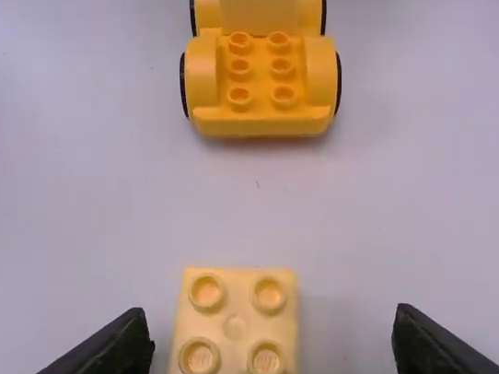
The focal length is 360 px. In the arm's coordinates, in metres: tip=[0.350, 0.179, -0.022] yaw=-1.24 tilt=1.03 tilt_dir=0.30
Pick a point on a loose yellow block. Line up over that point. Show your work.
Loose yellow block: pixel (236, 327)
Spot straight below the gripper: (271, 327)
Gap right in the picture ≈ -0.009 m
Gap up in the picture ≈ -0.001 m
Picture right, in the arm's axes = (cos(yaw), sin(yaw)) = (cos(-1.24), sin(-1.24)) = (0.325, -0.946)
Picture up, in the arm's axes = (-sin(yaw), cos(yaw)) = (0.946, 0.325)
Move = gap right × picture right + gap up × picture up = -0.009 × (0.325, -0.946) + (-0.001) × (0.946, 0.325) = (-0.004, 0.008) m
New position = tip + move = (0.350, 0.179) + (-0.004, 0.008) = (0.346, 0.187) m
Length of the move = √((-0.004)² + 0.008²) = 0.009 m
Lined up before the move (within 0.02 m)? 0.009 < 0.02, so yes
